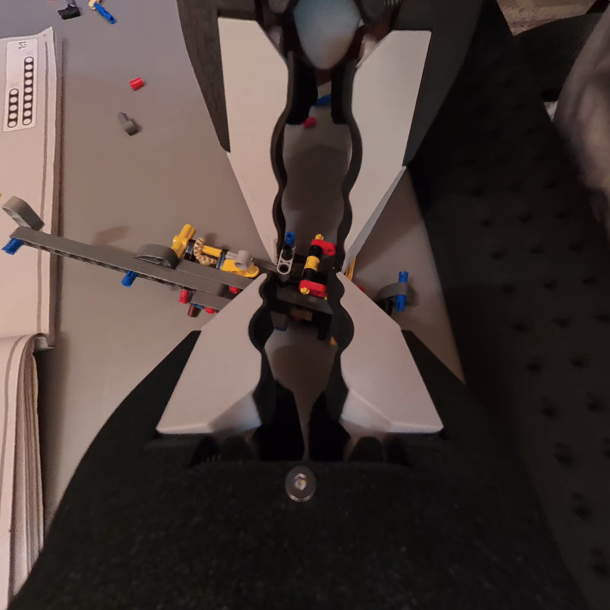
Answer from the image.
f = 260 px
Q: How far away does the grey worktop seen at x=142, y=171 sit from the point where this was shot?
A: 18.9 cm
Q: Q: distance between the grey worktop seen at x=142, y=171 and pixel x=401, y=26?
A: 18.5 cm
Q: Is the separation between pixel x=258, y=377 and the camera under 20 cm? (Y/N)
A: Y
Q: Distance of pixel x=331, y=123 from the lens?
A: 20.0 cm
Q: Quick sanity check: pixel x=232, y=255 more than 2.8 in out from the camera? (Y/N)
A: Y
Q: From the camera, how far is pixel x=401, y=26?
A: 8.4 cm
